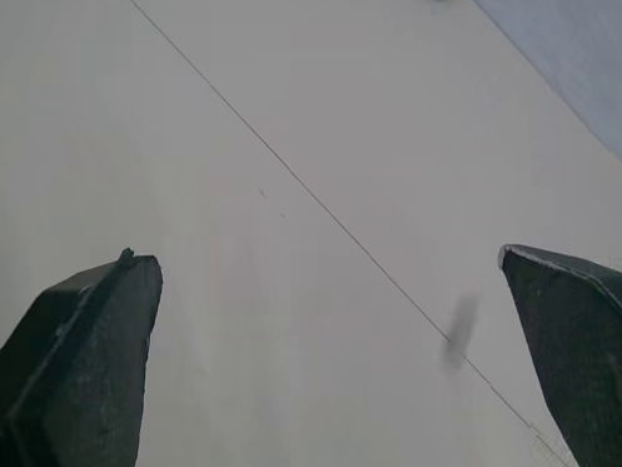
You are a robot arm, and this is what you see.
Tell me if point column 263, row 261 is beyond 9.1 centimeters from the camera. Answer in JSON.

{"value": true}

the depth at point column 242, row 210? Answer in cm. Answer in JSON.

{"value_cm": 23.0}

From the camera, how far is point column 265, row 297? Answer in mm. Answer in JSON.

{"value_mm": 215}

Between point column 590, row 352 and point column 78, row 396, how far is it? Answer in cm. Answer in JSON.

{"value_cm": 7.2}

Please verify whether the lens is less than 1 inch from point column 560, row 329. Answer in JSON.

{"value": false}

